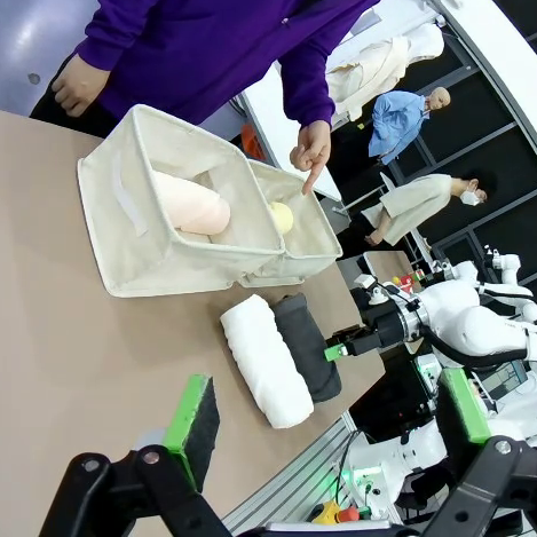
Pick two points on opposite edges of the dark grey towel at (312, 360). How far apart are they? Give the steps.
Physical size ≈ 20.0 cm
Edge pixels: (285, 299), (329, 397)
Size in the image = √((329 - 285)² + (397 - 299)²) = 107 px
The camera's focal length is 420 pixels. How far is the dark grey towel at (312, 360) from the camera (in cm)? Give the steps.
Distance from the camera = focal length × physical size / size in the image = 420 × 20.0 / 107 = 78.5 cm
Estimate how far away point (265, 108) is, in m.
1.465
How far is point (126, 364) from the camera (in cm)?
45.8
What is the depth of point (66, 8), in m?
1.641
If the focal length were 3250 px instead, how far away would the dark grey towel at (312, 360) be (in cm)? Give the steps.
Distance from the camera = focal length × physical size / size in the image = 3250 × 20.0 / 107 = 607.5 cm
